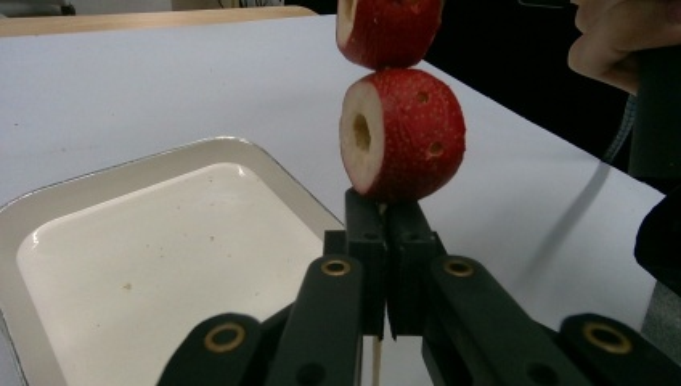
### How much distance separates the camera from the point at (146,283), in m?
0.174 metres.

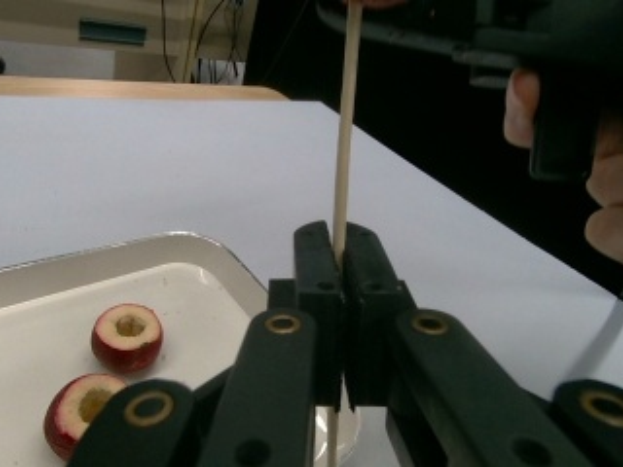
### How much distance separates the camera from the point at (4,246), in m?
0.215 metres.

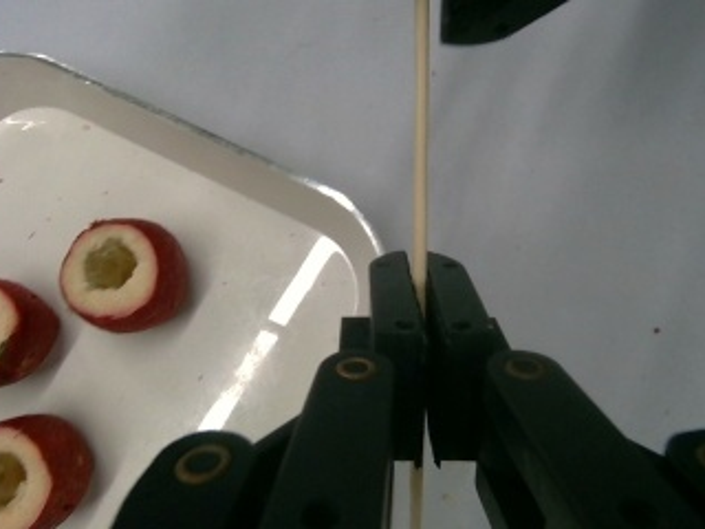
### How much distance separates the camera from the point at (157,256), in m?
0.123 metres.

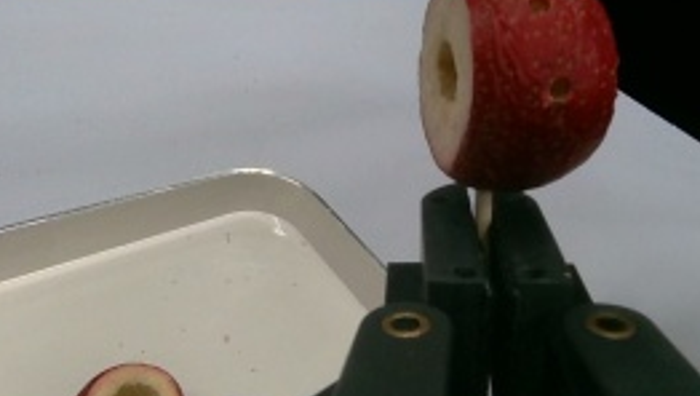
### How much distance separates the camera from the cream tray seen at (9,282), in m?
0.211 metres.

